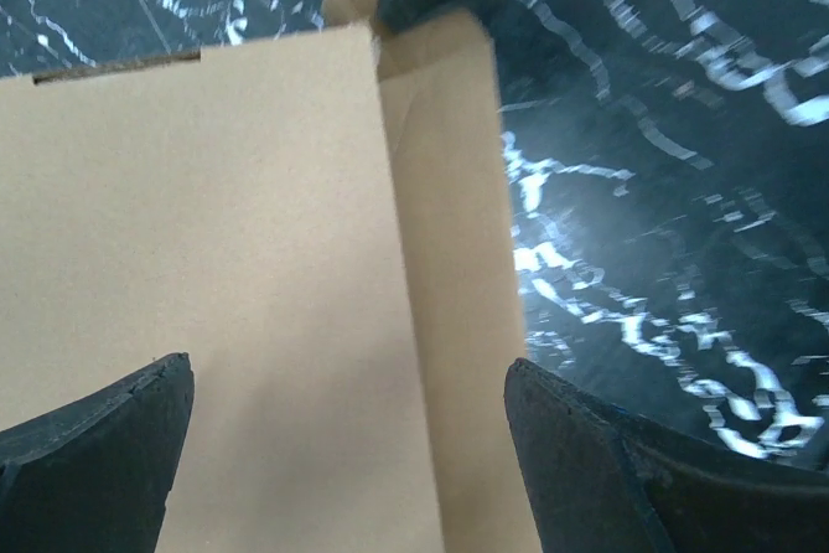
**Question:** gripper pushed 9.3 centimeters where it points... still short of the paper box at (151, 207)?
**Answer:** No.

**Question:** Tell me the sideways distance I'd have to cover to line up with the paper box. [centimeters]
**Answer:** Left: 7.0 centimeters.

